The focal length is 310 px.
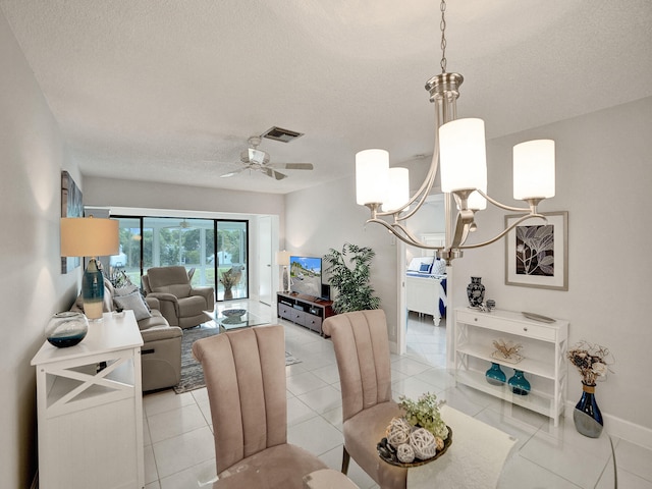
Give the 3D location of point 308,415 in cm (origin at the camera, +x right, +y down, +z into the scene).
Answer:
(-15, 148, 273)

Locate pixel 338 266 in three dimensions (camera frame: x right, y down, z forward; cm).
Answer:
(20, 34, 492)

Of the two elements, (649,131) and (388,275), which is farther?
(388,275)

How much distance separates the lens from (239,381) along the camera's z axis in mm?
1500

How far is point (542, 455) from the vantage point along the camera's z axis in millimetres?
1370

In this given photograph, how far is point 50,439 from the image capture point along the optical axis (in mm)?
1638

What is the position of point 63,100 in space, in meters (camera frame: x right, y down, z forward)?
(-1.90, -1.04, 2.28)

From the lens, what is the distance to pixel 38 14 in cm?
142

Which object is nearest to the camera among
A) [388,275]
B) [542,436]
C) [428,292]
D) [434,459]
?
[434,459]

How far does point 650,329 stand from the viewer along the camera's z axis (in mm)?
2256

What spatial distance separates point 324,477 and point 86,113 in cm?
301

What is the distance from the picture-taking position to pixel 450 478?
122 centimetres

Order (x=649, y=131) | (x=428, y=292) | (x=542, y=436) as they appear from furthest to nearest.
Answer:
(x=428, y=292) → (x=649, y=131) → (x=542, y=436)

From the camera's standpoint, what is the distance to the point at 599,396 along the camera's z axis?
8.19 feet

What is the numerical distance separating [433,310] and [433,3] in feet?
16.4

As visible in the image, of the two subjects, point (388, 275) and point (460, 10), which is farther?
point (388, 275)

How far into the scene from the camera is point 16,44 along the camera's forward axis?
63.2 inches

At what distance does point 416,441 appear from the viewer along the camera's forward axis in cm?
120

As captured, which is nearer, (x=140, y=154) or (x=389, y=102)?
(x=389, y=102)

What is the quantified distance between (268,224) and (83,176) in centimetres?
367

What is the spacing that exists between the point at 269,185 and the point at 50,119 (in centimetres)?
337

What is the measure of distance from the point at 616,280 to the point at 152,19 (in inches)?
135

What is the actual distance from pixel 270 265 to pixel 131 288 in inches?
133
